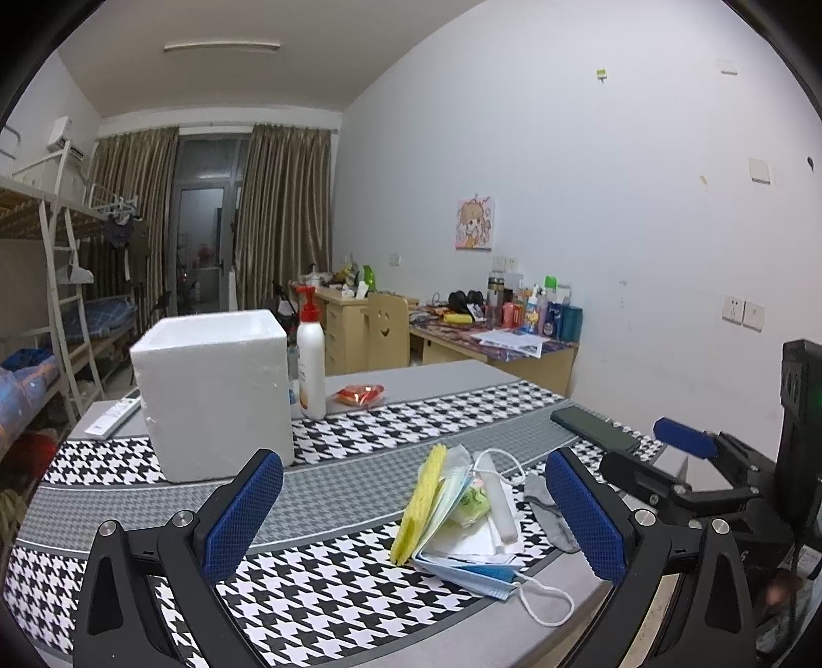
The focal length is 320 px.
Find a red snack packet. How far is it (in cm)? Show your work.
Location: (352, 395)
Endpoints: (334, 396), (381, 396)
Span in pixels = 381 - 334 = 47 px
True span ≈ 8.2 cm
Distance = focal length · true span / span in pixels = 320 · 8.2 / 47 = 55.8 cm
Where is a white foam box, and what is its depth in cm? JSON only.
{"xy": [212, 376], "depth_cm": 26.7}
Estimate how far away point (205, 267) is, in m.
3.12
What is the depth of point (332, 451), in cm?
38.7
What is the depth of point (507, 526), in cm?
25.6
